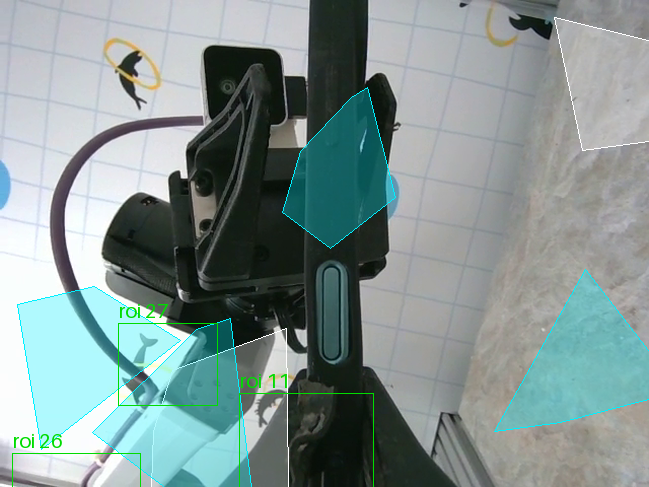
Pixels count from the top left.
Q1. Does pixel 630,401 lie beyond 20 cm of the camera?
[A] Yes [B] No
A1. [A] Yes

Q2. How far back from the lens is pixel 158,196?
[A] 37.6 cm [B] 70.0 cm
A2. [B] 70.0 cm

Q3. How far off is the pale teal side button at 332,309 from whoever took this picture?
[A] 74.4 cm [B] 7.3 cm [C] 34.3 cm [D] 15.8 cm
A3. [B] 7.3 cm

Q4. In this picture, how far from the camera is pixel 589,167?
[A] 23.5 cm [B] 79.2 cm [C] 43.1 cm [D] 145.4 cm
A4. [C] 43.1 cm

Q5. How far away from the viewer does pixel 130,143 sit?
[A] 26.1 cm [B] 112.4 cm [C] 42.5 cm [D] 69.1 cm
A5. [D] 69.1 cm

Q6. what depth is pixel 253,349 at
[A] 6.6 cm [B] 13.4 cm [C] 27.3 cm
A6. [C] 27.3 cm

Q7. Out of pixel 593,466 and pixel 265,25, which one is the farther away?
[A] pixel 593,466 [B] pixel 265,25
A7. [B] pixel 265,25

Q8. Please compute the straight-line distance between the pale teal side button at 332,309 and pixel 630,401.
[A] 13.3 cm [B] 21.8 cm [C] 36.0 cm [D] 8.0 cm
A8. [C] 36.0 cm

